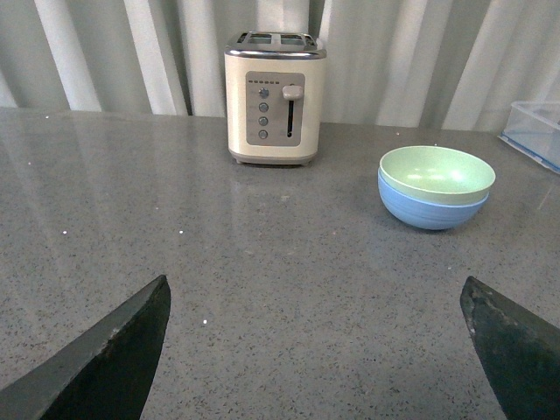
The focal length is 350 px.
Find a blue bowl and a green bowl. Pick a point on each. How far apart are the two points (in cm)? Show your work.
Blue bowl: pixel (424, 214), depth ≈ 41.3 cm
Green bowl: pixel (442, 175), depth ≈ 49.9 cm
Gap in the image plane ≈ 8.3 cm
Depth gap = 49.9 - 41.3 = 8.6 cm
Straight-line distance = sqrt(gap in the image plane^2 + depth gap^2) = sqrt(8.3^2 + 8.6^2) = 12.0 cm
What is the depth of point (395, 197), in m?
0.43
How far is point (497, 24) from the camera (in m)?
0.66
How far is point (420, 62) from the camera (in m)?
0.71
